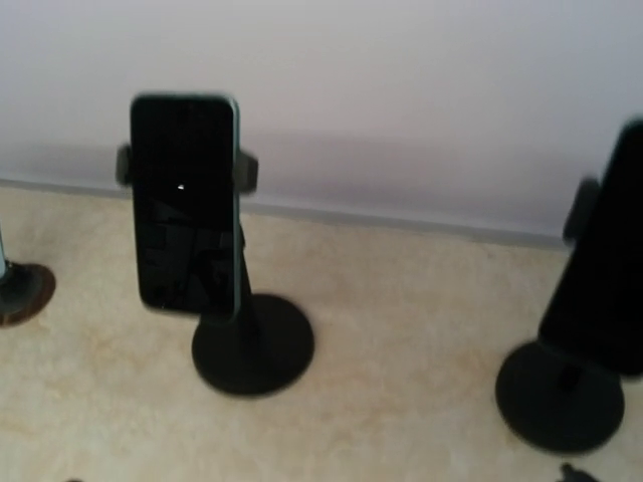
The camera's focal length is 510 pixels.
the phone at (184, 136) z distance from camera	29.4 cm.
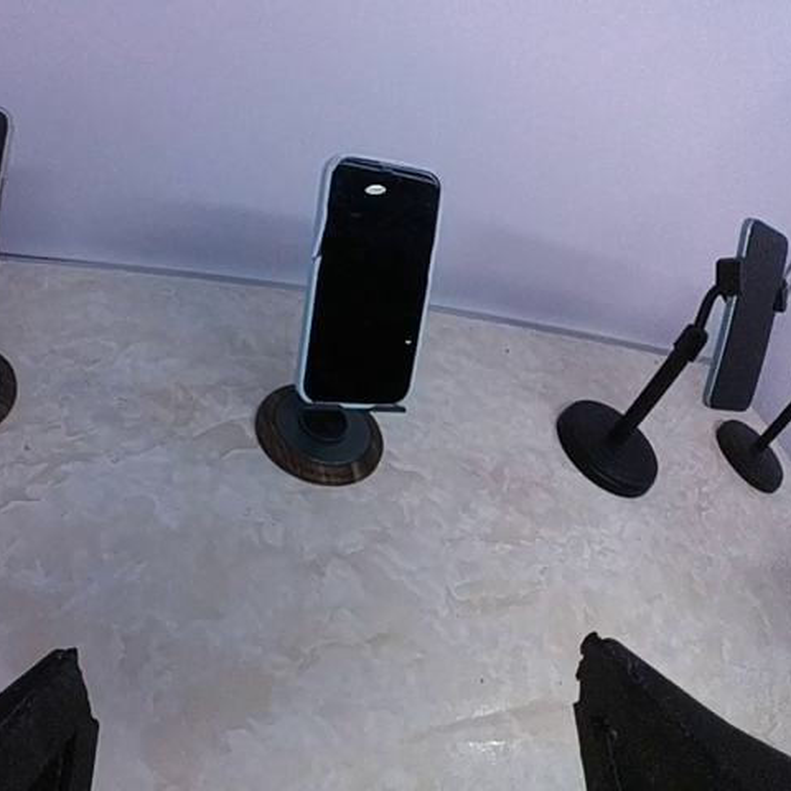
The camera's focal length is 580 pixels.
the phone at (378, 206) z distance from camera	32.0 cm.
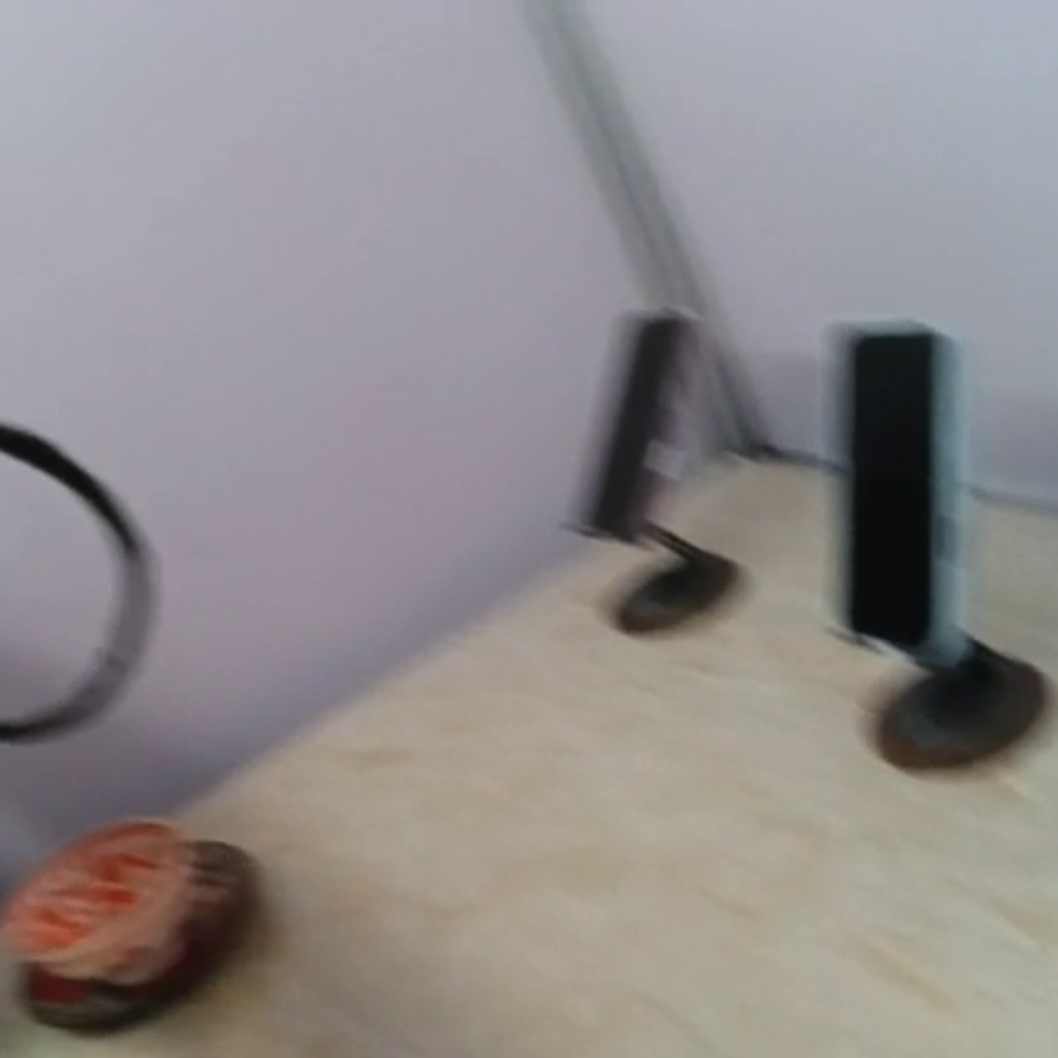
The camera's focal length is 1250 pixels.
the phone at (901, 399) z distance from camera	53.4 cm.
